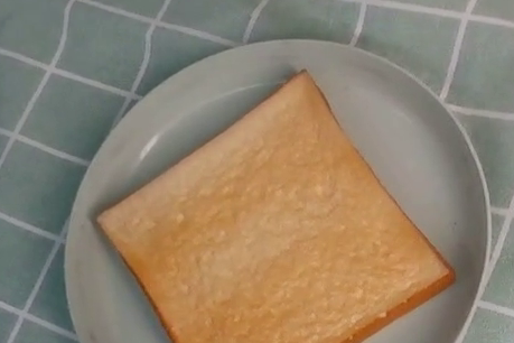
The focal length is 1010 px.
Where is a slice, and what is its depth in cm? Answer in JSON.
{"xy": [271, 247], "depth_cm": 42.7}
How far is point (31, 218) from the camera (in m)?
0.501
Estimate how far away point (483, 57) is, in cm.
44.7
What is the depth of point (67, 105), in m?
0.512
